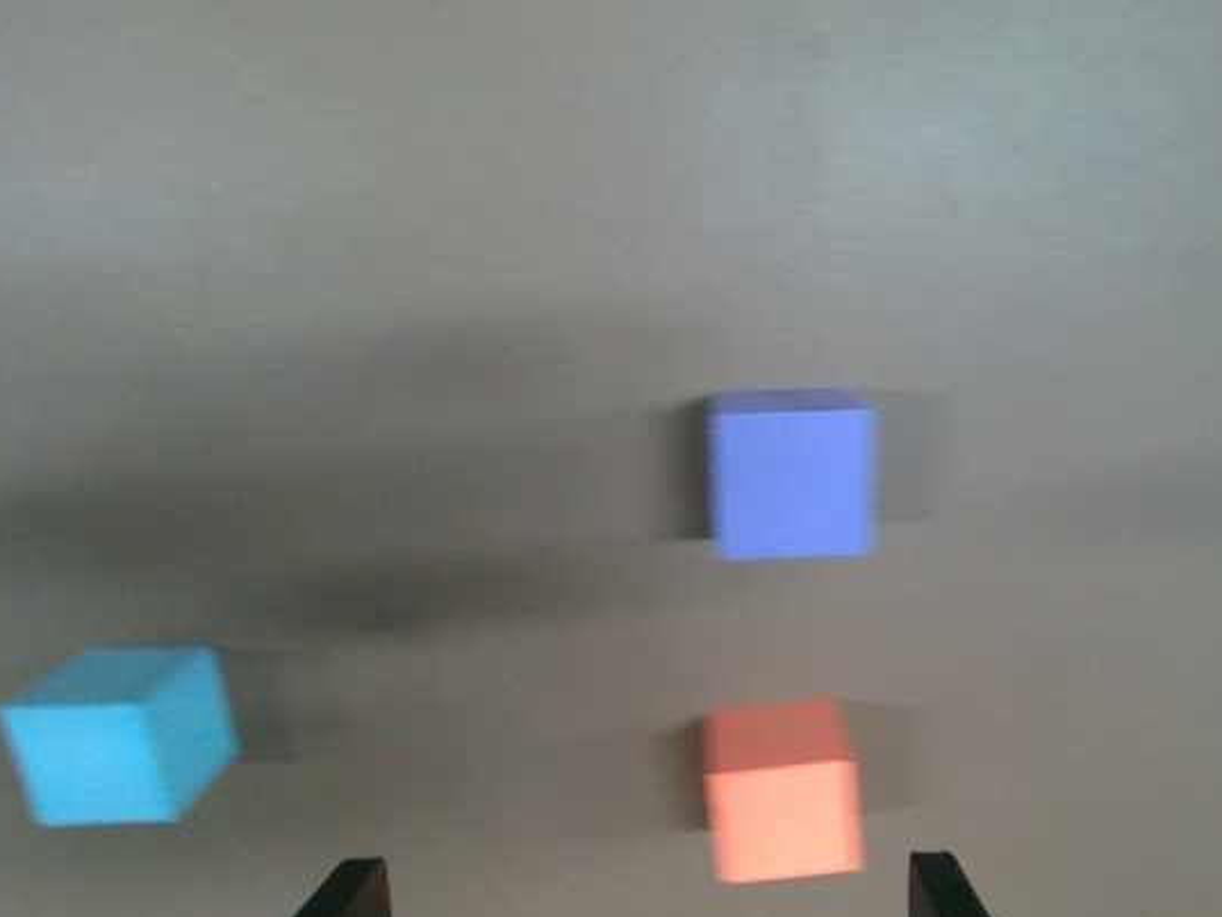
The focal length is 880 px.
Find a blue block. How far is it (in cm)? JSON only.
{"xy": [790, 453], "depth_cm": 34.2}
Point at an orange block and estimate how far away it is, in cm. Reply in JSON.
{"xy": [781, 779], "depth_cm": 39.2}
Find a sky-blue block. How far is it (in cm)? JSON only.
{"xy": [124, 738], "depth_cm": 38.4}
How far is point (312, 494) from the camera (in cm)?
40.7
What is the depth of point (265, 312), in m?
0.38
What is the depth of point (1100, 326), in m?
0.39
